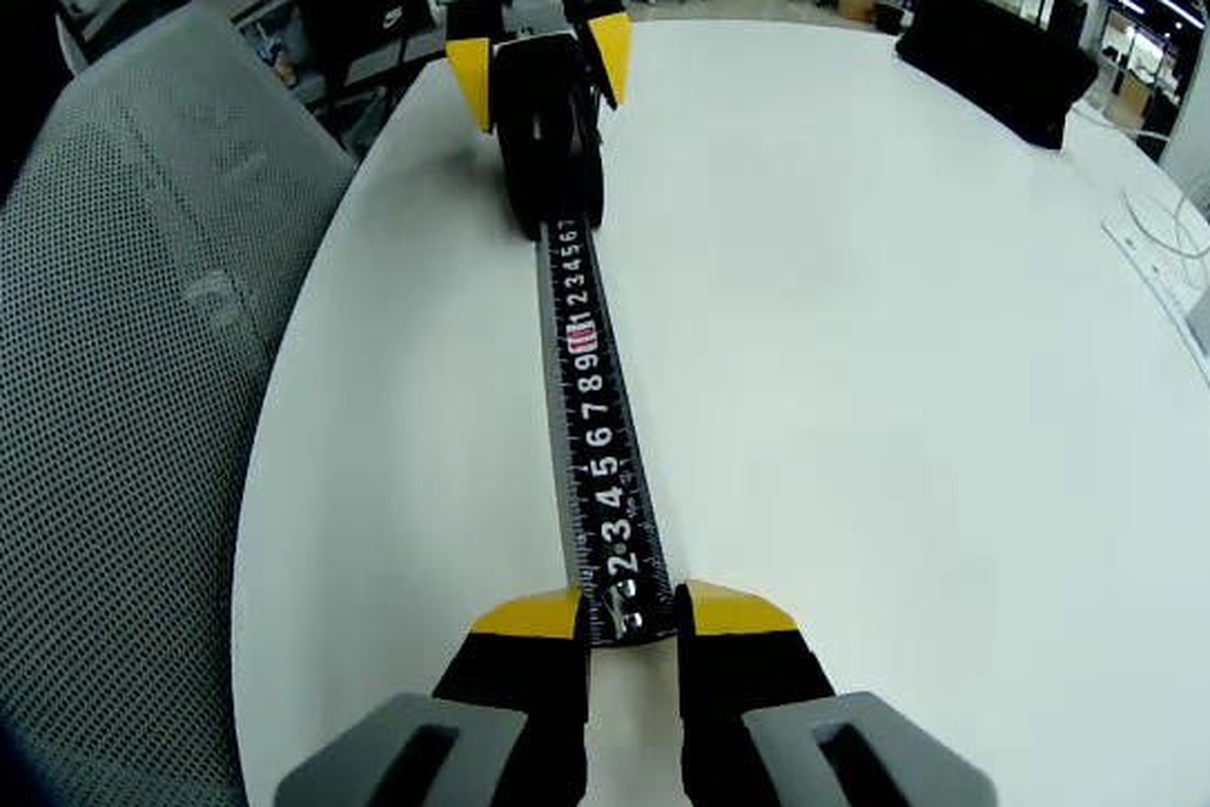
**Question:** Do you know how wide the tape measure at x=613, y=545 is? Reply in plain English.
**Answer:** The width across the tape measure at x=613, y=545 works out to 2.6 centimeters.

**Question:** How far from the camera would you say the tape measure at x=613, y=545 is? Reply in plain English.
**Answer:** The tape measure at x=613, y=545 sits 12.8 centimeters from the camera.

